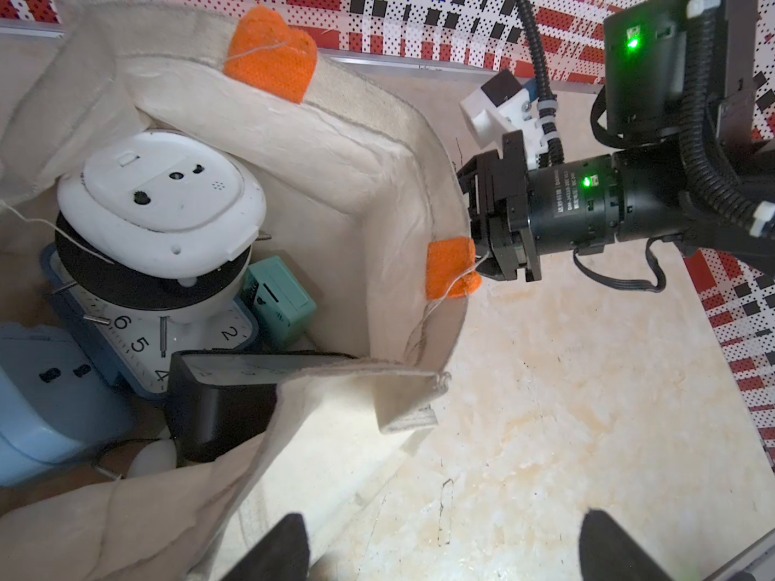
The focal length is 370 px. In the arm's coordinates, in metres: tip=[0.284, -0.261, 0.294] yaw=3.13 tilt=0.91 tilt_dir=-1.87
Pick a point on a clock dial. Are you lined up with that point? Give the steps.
Clock dial: at (224, 331)
Where the gripper would land if lowered straight down: (340, 499)
Offset right in the picture: about -0.113 m
Offset up in the picture: about 0.128 m
Picture right, in the arm's axes = (cos(yaw), sin(yaw)) = (cos(3.13), sin(3.13)) = (-1.000, 0.012)
Picture up, in the arm's axes = (-sin(yaw), cos(yaw)) = (-0.012, -1.000)
Move = offset right * picture right + offset up * picture up = -0.113 * (-1.000, 0.012) + 0.128 * (-0.012, -1.000) = (0.111, -0.129) m
Target = tip + move = (0.284, -0.261) + (0.111, -0.129) = (0.395, -0.390) m
Distance to move = sqrt(0.111^2 + (-0.129)^2) = 0.170 m
Lined up (within 0.02 m)? 0.170 >= 0.02, so no
